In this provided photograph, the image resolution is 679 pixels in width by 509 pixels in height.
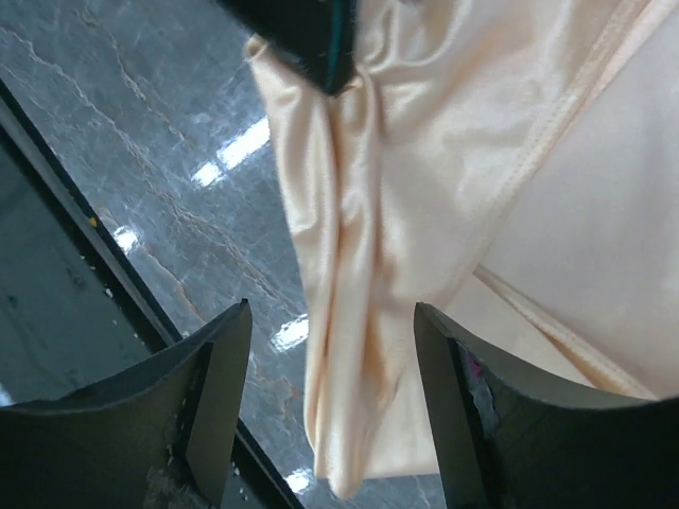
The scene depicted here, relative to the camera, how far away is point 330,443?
21.1cm

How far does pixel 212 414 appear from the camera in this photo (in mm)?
103

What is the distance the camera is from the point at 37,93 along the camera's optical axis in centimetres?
22.0

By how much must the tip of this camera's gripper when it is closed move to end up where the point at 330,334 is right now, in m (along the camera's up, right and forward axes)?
(-0.019, -0.002, 0.060)

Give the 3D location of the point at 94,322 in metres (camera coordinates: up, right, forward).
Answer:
(-0.040, -0.146, 0.247)

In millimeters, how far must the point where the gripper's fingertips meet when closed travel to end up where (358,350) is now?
64

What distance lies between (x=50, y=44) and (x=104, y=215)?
0.298 feet

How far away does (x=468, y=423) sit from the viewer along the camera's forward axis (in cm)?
9.1

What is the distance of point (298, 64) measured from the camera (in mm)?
160

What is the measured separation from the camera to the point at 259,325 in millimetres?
229

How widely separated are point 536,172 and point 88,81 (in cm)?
22.7

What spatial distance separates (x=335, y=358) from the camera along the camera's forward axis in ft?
0.680

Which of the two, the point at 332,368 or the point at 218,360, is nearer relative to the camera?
the point at 218,360

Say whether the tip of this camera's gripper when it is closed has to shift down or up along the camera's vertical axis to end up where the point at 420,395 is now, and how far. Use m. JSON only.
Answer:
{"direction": "down", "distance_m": 0.052}

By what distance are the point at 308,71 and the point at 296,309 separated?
4.64 inches

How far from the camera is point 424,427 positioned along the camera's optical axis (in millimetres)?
219

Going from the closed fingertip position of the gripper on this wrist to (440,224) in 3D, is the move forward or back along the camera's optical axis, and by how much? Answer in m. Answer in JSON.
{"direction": "forward", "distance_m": 0.049}

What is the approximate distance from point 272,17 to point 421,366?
13.0cm

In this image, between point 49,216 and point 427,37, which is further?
point 49,216

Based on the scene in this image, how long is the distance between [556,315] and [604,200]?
0.057 m

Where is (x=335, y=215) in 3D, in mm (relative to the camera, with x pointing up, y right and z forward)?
(19, -1, 196)

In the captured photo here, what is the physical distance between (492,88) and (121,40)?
0.593 ft

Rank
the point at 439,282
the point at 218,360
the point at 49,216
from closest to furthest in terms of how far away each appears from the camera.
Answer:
the point at 218,360 → the point at 439,282 → the point at 49,216

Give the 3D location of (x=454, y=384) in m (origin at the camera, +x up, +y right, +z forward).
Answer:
(-0.031, 0.029, 0.101)

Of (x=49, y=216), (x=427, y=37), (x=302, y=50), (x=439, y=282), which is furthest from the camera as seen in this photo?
(x=49, y=216)

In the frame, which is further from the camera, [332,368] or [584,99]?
[332,368]

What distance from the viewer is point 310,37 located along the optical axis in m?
0.153
